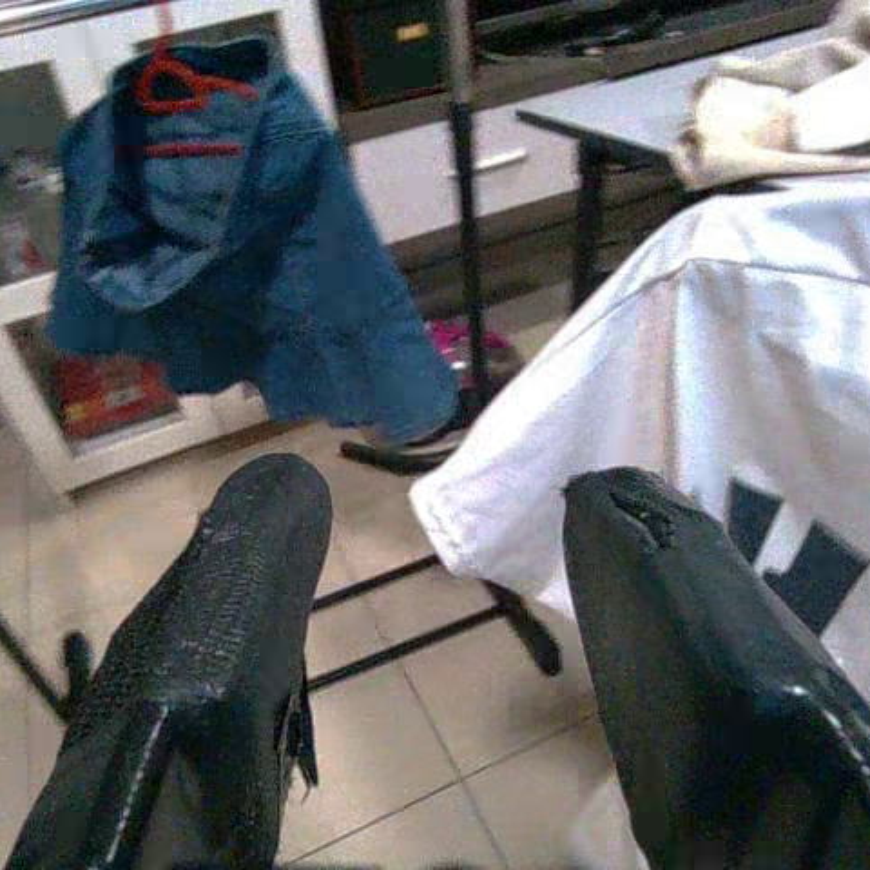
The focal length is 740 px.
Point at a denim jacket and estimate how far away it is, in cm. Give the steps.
Pixel: (272, 307)
Edges: (114, 81), (283, 418)
Apparent size = √((283 − 114)² + (418 − 81)²) = 377 px
Physical size ≈ 38.7 cm
Distance = focal length × physical size / apparent size = 740 × 38.7 / 377 = 76.0 cm
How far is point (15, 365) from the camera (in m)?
1.239
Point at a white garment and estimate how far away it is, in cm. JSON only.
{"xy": [763, 357], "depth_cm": 31.6}
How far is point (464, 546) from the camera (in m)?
0.402
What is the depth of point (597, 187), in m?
0.825
